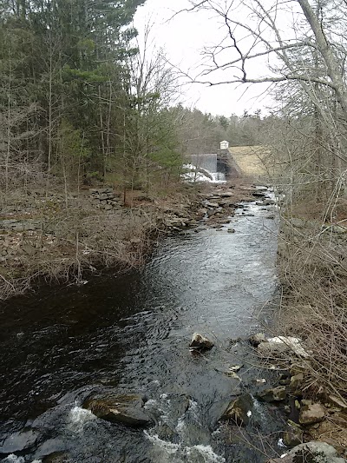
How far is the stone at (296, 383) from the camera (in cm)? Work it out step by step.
Edges: (298, 373), (294, 392)
Real size ≈ 31.4 cm
Size in the image = √((298 − 294)² + (392 − 373)²) = 19 px
Focal length ≈ 340 px
Distance from the camera = focal length × real size / size in the image = 340 × 31.4 / 19 = 561.9 cm
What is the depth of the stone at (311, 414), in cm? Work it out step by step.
Edges: (299, 414), (325, 414)
Real size ≈ 36.8 cm
Size in the image = 325 − 299 = 26 px
Distance from the camera = focal length × real size / size in the image = 340 × 36.8 / 26 = 481.2 cm
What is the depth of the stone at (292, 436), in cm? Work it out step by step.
Edges: (291, 425), (291, 447)
Real size ≈ 30.3 cm
Size in the image = 447 − 425 = 22 px
Distance from the camera = focal length × real size / size in the image = 340 × 30.3 / 22 = 468.3 cm
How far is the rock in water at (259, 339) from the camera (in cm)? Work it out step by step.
Edges: (250, 344), (265, 335)
Real size ≈ 33.6 cm
Size in the image = √((265 − 250)² + (344 − 335)²) = 17 px
Distance from the camera = focal length × real size / size in the image = 340 × 33.6 / 17 = 672.0 cm
